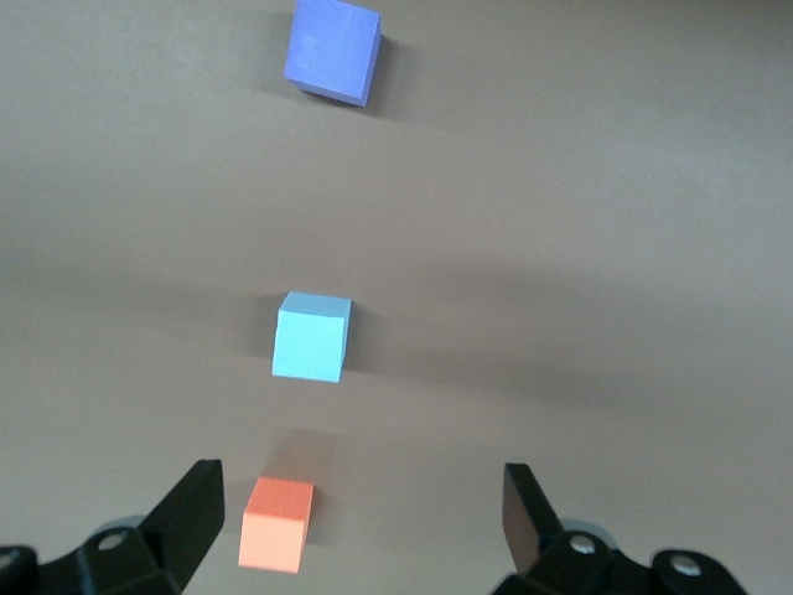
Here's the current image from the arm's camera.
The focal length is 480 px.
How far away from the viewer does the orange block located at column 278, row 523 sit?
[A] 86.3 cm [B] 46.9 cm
B

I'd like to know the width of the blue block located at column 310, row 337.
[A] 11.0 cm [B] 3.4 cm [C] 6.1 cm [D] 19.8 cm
C

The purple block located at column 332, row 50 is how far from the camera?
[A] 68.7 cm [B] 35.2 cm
B

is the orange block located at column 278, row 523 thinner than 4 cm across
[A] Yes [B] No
B

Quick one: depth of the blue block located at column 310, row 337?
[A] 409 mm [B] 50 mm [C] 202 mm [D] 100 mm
A

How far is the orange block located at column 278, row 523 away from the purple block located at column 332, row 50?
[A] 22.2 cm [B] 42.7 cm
B

